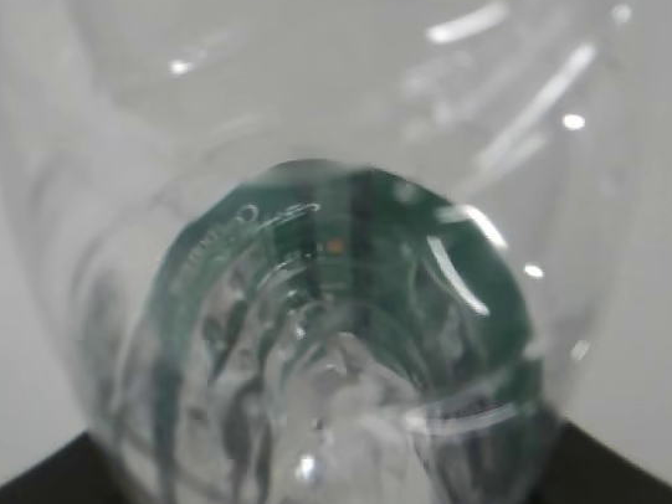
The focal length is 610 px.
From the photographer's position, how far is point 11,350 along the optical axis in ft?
1.02

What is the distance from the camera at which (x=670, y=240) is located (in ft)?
1.19

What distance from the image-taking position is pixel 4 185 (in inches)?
13.50

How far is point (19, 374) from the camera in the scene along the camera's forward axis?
308mm
